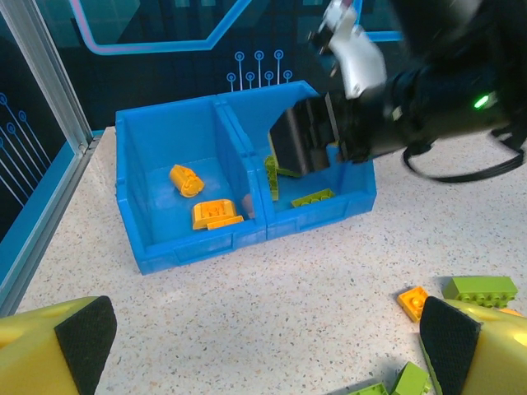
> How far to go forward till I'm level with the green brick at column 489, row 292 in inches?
about 7.5 in
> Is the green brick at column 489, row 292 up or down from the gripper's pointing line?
down
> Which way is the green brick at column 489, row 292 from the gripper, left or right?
right
